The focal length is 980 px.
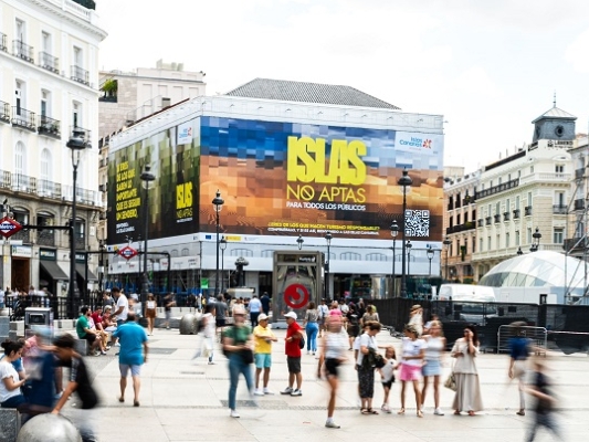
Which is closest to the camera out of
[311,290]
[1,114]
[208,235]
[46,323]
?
[46,323]

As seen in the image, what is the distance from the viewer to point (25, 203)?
161 feet

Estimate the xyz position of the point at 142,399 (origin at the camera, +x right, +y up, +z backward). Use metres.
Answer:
(-2.58, -3.02, -16.62)

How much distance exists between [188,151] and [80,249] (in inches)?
997

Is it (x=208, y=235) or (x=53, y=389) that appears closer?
(x=53, y=389)

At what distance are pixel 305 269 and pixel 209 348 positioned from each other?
15264 mm

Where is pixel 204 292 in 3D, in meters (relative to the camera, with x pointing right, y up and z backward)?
(-6.71, -5.35, -73.58)

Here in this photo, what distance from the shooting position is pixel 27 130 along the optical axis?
5025cm

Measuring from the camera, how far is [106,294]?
37838mm

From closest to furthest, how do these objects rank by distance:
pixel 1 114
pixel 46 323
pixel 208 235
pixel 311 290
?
pixel 46 323, pixel 311 290, pixel 1 114, pixel 208 235

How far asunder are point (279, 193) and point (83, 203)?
82.7 feet

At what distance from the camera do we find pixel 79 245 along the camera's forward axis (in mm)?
54591

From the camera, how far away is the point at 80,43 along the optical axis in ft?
182

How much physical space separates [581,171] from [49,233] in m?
43.7

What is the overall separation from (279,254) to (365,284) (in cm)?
4196

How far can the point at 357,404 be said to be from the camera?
55.3 feet

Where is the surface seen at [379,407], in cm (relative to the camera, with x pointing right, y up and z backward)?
(145, -318, -1669)

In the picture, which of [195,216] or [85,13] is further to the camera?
[195,216]

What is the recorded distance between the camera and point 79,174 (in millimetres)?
55281

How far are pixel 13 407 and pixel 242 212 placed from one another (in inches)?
2580

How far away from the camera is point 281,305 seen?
1573 inches

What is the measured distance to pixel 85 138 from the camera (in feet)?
182

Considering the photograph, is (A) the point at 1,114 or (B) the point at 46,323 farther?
(A) the point at 1,114
